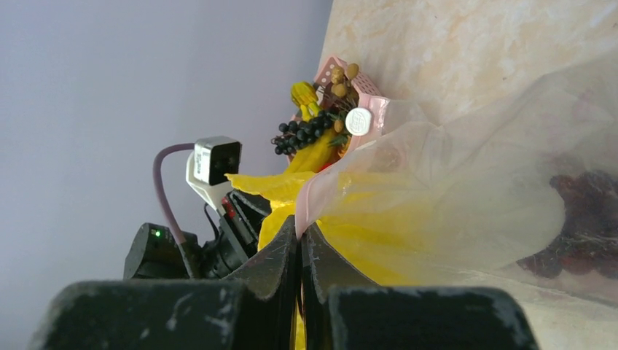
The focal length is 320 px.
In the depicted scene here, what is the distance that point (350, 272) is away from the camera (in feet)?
0.271

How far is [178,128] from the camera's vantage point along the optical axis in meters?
0.677

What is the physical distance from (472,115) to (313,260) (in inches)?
15.05

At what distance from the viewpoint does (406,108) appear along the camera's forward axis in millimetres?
460

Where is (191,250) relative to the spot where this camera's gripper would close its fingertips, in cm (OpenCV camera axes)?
(-11.4, 5.3, 16.6)

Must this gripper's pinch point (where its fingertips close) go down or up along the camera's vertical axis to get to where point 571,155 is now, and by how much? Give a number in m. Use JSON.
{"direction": "up", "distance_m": 0.042}

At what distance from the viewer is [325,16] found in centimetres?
80.9

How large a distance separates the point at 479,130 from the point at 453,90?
80mm

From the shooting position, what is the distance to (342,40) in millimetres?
684

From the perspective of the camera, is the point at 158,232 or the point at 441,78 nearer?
the point at 158,232

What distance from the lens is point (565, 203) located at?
0.993 ft

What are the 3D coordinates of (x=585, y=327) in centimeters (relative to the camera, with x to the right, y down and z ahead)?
(24.5, 13.3, 27.6)

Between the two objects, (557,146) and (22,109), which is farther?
(22,109)

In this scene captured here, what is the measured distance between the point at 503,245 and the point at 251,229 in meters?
0.248

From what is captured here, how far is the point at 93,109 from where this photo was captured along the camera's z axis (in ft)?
1.958

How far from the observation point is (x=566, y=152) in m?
0.310

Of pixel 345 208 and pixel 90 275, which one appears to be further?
pixel 90 275

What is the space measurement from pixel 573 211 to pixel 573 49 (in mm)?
165

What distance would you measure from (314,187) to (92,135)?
24.58 inches

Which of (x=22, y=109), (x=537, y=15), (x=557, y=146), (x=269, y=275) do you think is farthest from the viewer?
(x=22, y=109)

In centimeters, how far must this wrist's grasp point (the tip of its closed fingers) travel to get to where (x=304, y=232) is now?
2.9

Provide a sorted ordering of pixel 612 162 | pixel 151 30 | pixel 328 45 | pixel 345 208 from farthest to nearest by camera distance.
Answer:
1. pixel 328 45
2. pixel 151 30
3. pixel 612 162
4. pixel 345 208

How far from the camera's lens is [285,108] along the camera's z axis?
2.595 feet

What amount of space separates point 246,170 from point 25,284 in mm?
474

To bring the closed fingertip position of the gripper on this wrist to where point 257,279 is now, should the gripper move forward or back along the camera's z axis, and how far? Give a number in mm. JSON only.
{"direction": "back", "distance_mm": 73}

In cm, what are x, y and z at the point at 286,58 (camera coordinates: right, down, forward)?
(-5.7, -29.1, 77.4)

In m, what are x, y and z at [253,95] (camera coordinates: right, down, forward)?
(-0.133, -0.192, 0.746)
